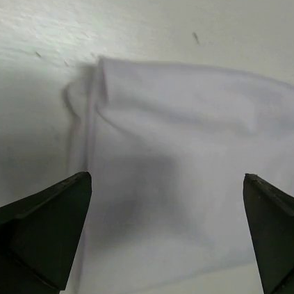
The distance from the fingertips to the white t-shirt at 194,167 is 11.9 centimeters.
